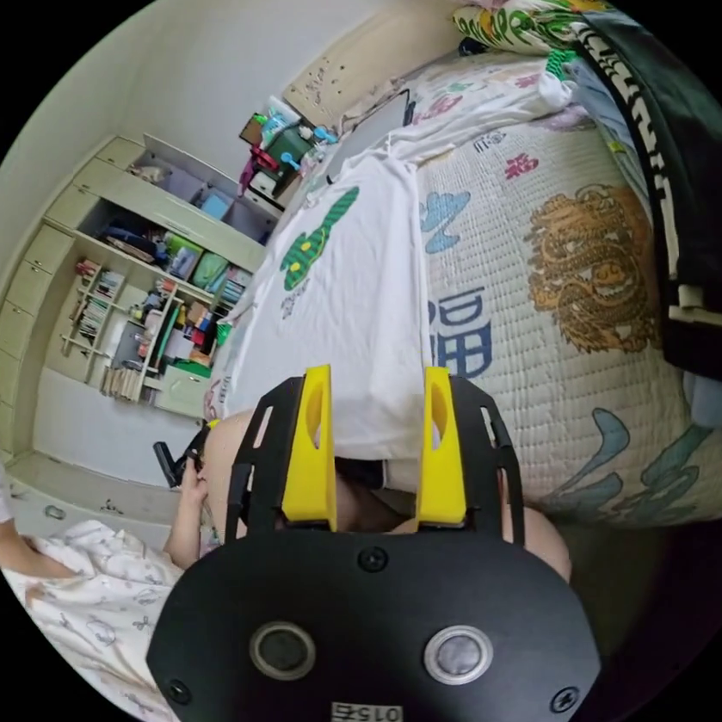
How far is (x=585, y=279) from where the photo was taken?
17.9cm

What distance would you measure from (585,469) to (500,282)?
0.23 meters

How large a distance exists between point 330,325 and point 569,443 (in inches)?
15.83

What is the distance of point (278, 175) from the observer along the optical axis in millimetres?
2552

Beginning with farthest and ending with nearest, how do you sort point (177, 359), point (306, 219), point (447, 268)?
point (177, 359) → point (306, 219) → point (447, 268)

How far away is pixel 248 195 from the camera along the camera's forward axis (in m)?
2.69

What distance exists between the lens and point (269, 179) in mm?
2576

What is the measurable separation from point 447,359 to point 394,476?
17.1 cm

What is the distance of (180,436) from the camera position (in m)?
3.08

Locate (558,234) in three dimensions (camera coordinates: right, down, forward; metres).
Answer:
(0.233, -0.157, 0.210)

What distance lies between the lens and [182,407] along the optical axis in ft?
9.21

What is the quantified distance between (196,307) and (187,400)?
133.1 centimetres

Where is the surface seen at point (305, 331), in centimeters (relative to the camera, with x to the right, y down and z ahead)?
(-12.1, -6.4, 51.8)

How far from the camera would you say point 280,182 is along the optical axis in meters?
2.55

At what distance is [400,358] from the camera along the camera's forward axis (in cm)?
30.9

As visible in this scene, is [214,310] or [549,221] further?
[214,310]

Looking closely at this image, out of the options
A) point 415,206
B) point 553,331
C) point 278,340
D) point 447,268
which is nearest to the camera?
point 553,331

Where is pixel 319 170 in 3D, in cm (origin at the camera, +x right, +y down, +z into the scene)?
(-31.6, -136.9, 145.1)

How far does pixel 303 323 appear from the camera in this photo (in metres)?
0.54

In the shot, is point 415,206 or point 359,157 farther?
point 359,157

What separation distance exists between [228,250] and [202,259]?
0.42 m

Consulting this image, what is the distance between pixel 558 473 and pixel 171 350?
161.88 inches

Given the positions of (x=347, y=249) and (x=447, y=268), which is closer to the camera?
(x=447, y=268)
